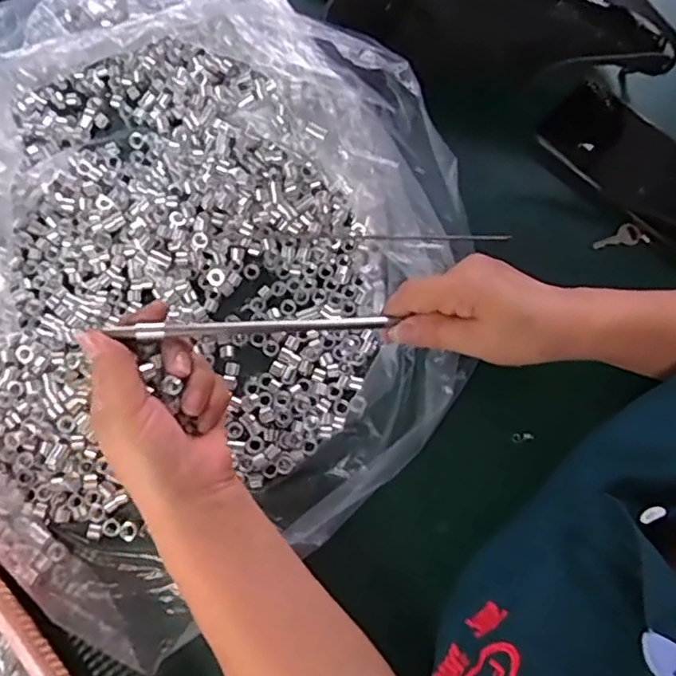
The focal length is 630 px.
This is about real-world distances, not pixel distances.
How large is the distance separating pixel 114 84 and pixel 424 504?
0.427 metres

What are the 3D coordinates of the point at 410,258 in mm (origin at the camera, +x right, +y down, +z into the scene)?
(55, -60, 478)

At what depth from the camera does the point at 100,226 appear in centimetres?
49.3

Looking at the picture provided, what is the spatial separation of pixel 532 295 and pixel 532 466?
13.1 cm

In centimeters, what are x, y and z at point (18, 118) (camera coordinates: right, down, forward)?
(-26.2, -18.0, 51.7)

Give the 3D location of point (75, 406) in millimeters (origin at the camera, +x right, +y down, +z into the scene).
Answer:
(-190, 49, 456)

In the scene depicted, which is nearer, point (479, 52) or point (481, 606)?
point (481, 606)

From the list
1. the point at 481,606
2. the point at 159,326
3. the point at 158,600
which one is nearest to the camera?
the point at 481,606

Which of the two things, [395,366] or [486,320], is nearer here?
[486,320]

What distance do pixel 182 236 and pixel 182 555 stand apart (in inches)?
9.59

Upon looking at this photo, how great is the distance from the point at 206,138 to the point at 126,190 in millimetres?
77

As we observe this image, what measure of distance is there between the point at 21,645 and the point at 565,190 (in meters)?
0.494

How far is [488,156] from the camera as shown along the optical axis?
511mm

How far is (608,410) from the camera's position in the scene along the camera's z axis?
17.67 inches

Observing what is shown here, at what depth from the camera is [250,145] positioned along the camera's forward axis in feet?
1.620

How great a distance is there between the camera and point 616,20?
1.528 ft

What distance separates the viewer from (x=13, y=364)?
45.9 cm

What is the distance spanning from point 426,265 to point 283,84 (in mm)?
177

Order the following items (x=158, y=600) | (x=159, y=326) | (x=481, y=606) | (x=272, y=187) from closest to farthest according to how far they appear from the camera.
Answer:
(x=481, y=606) < (x=159, y=326) < (x=158, y=600) < (x=272, y=187)

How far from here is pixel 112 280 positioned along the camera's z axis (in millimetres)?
490

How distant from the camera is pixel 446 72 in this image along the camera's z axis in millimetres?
501

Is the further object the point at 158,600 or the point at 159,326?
the point at 158,600

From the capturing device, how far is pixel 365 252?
489 mm
